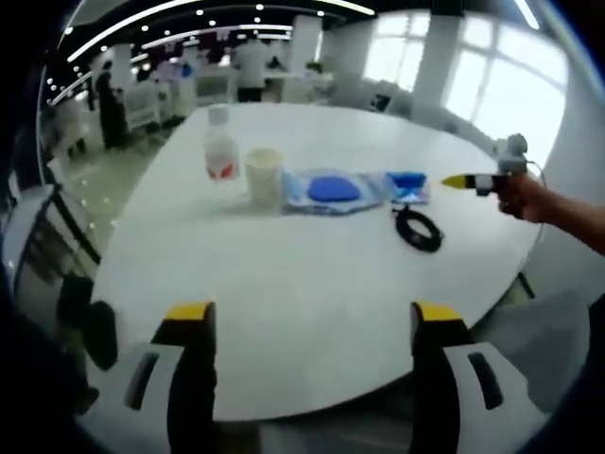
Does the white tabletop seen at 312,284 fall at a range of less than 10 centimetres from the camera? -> No.
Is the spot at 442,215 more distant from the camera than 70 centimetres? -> No.
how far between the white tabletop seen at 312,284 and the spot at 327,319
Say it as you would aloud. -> Five centimetres.
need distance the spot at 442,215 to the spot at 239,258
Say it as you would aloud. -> Forty-six centimetres.
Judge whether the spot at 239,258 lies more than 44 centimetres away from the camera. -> No.
